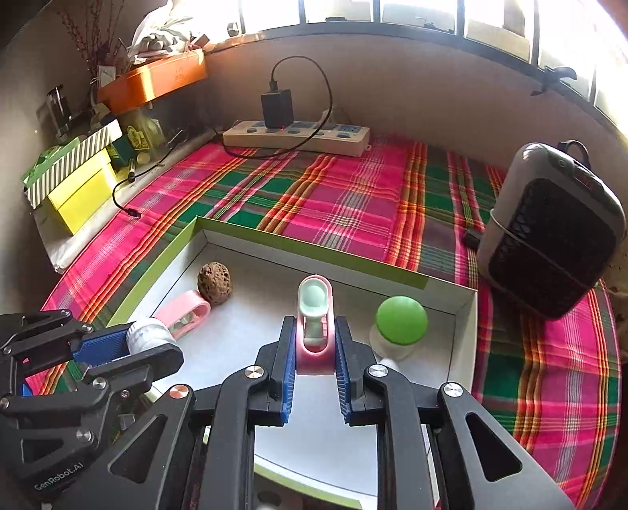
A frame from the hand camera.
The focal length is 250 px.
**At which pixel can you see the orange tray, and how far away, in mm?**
x=153, y=79, 294 millimetres

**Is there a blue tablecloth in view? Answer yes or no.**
no

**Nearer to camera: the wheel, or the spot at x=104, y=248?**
not in view

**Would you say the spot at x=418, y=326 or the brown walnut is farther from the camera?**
the brown walnut

